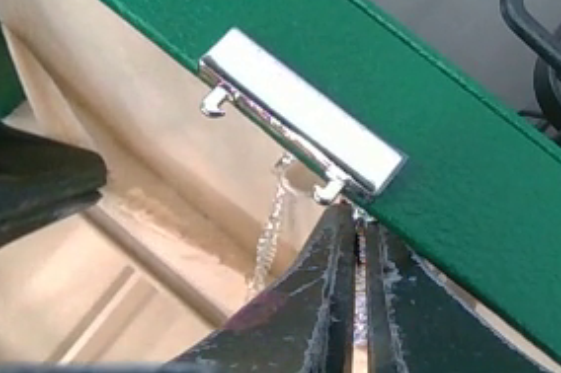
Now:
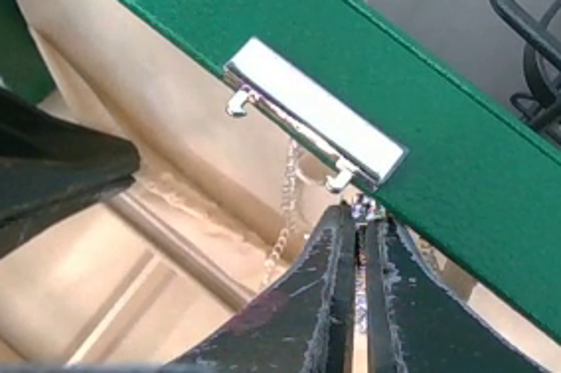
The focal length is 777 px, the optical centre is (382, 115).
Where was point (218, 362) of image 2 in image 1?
on the gripper
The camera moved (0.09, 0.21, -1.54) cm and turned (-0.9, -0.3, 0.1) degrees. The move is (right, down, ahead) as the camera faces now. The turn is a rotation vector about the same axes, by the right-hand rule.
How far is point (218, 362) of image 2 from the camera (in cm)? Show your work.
Same point in image 1: it moves with the camera, so can't triangulate
Depth ≈ 7.5 cm
